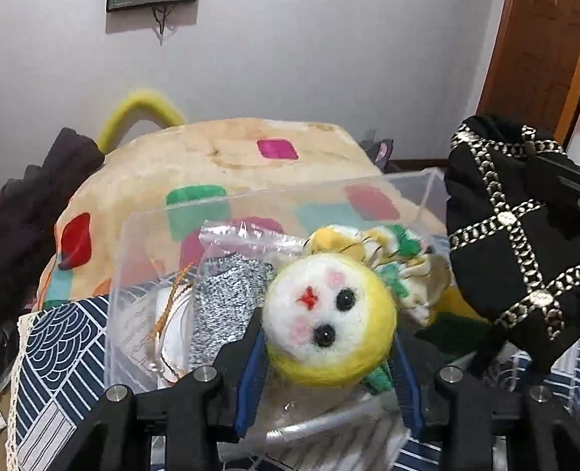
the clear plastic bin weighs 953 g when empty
Camera-to-spot at pixel column 400, row 261 range? A rough figure will do.
Answer: 159 millimeters
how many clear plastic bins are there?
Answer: there's one clear plastic bin.
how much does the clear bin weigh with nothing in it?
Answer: 953 g
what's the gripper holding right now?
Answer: a round yellow and white plush
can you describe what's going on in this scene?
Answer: a dark two-sided gripper is holding a round yellow and white plush over a clear plastic bin with fabric items and other bits inside. the bin sits on a surface with patterned cloth, with a cream cover with colorful patches behind it and a black item with studded straps on the right. there's a plain pale wall in the background.
what is distance of the point at column 249, row 147 to the camera
A rough figure will do.
Answer: 687 millimeters
